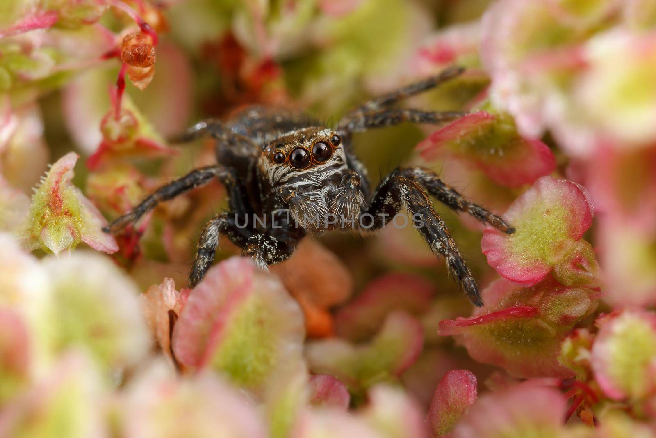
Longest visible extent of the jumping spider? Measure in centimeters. 1.1 cm.
